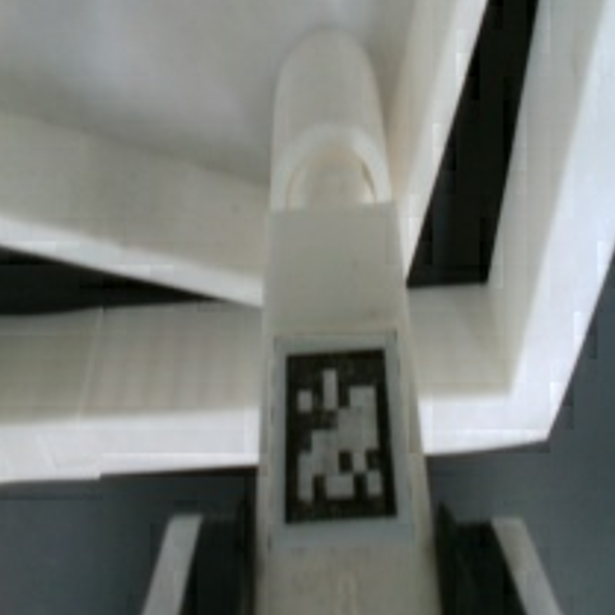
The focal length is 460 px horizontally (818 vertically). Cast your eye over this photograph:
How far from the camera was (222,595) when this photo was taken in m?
0.070

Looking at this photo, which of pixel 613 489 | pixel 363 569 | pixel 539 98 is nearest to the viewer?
pixel 363 569

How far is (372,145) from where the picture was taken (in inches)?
4.37

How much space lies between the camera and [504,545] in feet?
0.236

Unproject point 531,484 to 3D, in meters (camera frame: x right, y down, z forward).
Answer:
(0.116, 0.051, 0.238)

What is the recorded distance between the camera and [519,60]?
0.140m

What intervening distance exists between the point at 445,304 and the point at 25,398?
15.4 centimetres

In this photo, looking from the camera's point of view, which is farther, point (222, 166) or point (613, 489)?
point (613, 489)

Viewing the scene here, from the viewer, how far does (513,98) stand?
0.145 metres

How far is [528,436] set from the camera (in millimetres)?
172

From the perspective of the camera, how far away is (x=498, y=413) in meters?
0.166

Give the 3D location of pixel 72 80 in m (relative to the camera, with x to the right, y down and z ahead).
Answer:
(-0.071, -0.039, 0.143)

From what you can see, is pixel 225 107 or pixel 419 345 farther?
pixel 419 345

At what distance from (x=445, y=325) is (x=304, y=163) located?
0.288 ft

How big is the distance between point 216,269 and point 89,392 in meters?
0.061

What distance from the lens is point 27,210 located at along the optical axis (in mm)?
135

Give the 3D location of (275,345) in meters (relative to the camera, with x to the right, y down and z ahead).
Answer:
(-0.006, 0.004, 0.086)

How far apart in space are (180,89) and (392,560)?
10.6cm

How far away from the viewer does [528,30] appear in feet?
0.445

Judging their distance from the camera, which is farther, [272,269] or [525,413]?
[525,413]

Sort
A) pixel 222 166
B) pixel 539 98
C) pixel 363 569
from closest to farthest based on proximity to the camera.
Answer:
1. pixel 363 569
2. pixel 539 98
3. pixel 222 166

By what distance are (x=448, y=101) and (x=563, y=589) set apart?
0.246 m

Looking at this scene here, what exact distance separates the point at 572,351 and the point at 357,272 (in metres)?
0.100
